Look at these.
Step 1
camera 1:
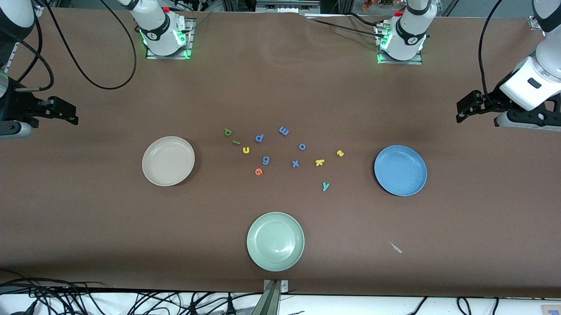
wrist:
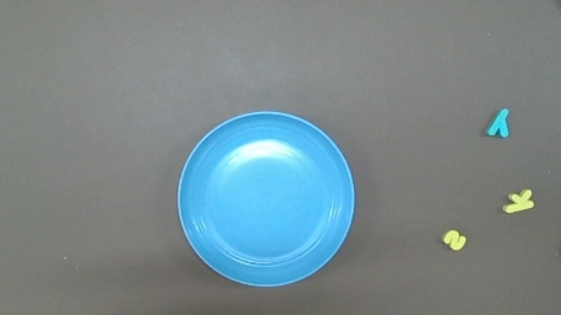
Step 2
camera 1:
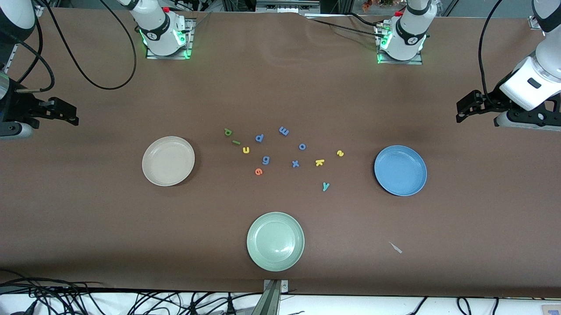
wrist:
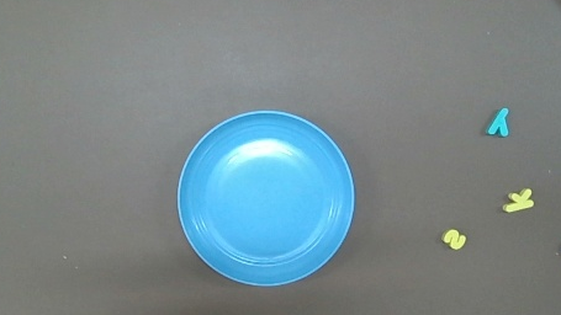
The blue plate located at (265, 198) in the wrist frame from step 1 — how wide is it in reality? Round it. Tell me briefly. About 20 centimetres.
